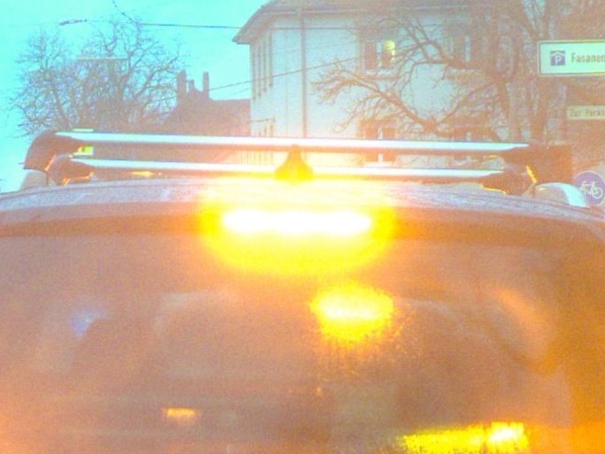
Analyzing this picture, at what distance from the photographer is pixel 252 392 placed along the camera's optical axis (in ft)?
17.0

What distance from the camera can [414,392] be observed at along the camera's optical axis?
5.20m

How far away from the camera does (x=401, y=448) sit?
5.21 meters

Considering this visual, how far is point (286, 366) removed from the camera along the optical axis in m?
5.22

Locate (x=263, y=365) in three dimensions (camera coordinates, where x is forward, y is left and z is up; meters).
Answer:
(5.21, 0.07, -0.23)

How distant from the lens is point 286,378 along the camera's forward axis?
5.21 metres

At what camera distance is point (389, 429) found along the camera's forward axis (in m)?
5.23

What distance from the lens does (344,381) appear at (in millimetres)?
5207

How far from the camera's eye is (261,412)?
5182mm

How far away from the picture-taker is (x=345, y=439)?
522 centimetres

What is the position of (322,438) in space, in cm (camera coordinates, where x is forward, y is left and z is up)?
(517, -3, -35)

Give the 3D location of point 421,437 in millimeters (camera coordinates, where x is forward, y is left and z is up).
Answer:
(5169, -196, -344)
